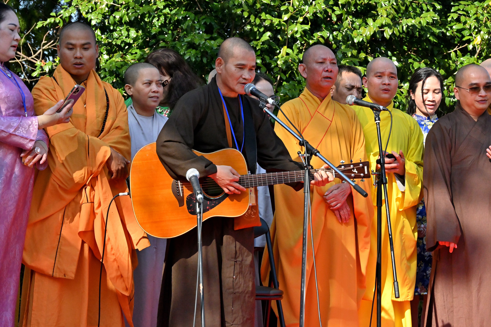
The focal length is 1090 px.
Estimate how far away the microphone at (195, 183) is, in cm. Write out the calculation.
Edge pixels: (193, 168), (199, 202)
Actual span across the line of sight ≈ 18.3 cm
Span in the image = sqrt((199 - 193)^2 + (202 - 168)^2) = 35 px
Depth = focal length * actual span / span in the image = 1090 * 18.3 / 35 = 569.9 cm
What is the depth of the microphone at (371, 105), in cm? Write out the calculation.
Edge pixels: (347, 95), (387, 110)
Actual span across the line of sight ≈ 29.7 cm
Span in the image = sqrt((387 - 347)^2 + (110 - 95)^2) = 43 px
Depth = focal length * actual span / span in the image = 1090 * 29.7 / 43 = 752.9 cm
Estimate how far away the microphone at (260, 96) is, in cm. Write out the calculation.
Edge pixels: (244, 87), (276, 103)
Actual span across the line of sight ≈ 22.4 cm
Span in the image = sqrt((276 - 244)^2 + (103 - 87)^2) = 36 px
Depth = focal length * actual span / span in the image = 1090 * 22.4 / 36 = 678.2 cm
